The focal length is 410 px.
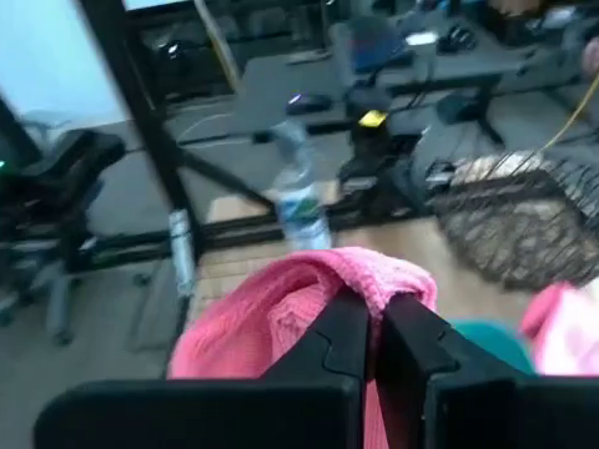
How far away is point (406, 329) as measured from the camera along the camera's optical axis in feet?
0.24

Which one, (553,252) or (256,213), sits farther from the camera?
(256,213)

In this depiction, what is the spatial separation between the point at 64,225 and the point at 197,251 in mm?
236

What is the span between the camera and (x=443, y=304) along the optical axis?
630mm

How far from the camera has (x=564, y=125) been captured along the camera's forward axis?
2.29 metres

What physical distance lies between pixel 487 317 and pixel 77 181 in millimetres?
801

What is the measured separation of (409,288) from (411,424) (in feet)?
0.12

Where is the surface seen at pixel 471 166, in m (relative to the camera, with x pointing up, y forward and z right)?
(0.122, 0.832, 0.362)

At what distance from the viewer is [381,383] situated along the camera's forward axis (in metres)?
0.09

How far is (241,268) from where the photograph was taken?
0.77 meters

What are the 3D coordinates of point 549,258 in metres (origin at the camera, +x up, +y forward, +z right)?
(-0.058, 0.653, 0.422)

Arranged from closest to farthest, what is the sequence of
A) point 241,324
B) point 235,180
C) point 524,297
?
point 241,324, point 524,297, point 235,180

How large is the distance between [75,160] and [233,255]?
0.37 m

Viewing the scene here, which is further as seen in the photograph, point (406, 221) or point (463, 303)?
point (406, 221)

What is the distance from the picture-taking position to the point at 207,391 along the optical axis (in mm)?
36

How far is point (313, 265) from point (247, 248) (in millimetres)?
709

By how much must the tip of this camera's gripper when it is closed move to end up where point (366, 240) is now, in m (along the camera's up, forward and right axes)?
(-0.011, 0.665, 0.111)

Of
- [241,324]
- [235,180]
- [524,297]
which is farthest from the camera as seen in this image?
[235,180]

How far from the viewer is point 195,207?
0.77 m

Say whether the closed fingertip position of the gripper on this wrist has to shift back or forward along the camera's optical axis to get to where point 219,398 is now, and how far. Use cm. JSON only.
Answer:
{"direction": "back", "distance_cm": 7.3}

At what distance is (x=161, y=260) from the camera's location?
32.70 inches

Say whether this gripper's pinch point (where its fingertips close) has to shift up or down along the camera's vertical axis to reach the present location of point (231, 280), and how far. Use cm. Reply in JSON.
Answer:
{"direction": "down", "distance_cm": 8.3}

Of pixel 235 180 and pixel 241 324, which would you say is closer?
pixel 241 324

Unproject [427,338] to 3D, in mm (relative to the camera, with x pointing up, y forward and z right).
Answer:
(-20, 68, 22)

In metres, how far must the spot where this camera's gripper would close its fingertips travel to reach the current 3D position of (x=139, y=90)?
0.61

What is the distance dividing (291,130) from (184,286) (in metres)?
0.35

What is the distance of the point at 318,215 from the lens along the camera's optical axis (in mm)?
691
